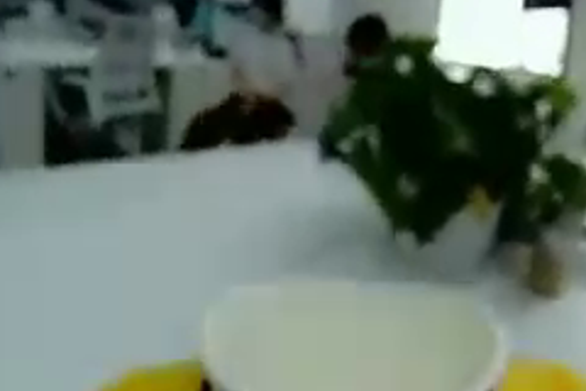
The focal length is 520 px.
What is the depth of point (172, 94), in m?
2.867
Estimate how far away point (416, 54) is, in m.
0.701
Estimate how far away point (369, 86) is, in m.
0.677
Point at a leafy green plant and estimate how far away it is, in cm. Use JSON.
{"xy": [438, 142], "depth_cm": 58.2}
